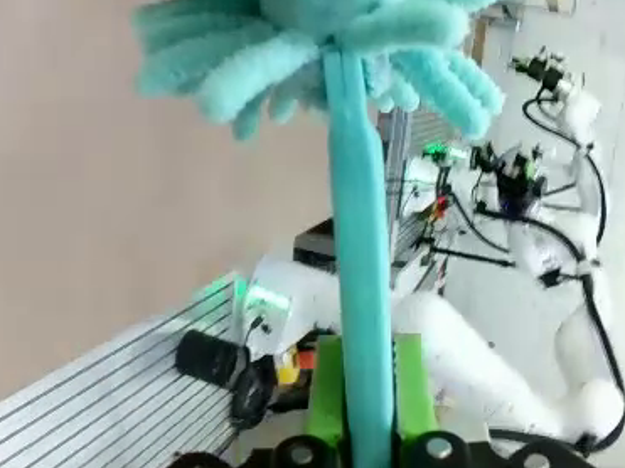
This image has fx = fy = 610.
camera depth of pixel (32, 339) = 47 cm.
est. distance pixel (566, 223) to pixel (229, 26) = 122 cm.
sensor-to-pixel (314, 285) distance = 113 cm.
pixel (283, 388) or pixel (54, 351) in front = Pixel (54, 351).
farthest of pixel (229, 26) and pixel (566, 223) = Pixel (566, 223).
